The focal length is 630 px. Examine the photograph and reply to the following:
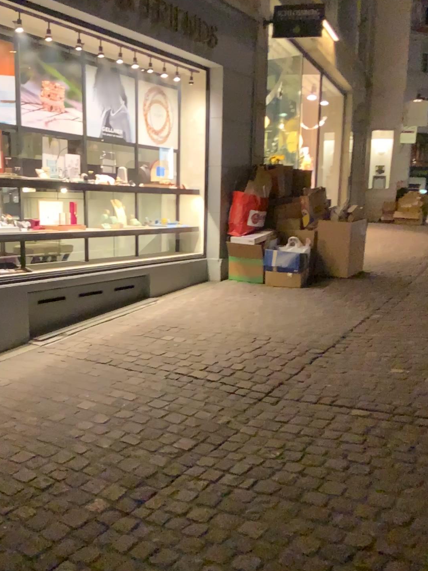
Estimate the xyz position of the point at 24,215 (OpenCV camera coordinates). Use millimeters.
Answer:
(-1478, -540, 4957)

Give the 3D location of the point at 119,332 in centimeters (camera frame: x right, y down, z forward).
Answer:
(-73, 37, 488)

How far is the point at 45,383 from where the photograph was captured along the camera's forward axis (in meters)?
3.89

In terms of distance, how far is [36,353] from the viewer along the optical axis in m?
4.44

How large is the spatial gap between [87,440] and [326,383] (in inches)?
58.0

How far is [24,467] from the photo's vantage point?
113 inches

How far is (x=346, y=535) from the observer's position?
2212 mm

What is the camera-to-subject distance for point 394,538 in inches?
85.3

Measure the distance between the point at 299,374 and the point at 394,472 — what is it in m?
1.37

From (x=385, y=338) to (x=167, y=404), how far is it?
1848 millimetres

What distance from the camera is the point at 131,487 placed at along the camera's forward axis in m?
2.69

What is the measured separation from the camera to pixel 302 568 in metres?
2.05

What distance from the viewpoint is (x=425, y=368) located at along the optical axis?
3.91 metres

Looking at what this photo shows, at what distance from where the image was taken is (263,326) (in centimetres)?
498

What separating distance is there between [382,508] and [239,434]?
952 mm

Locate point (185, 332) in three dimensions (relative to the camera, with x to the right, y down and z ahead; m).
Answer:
(-0.22, 0.36, 4.85)
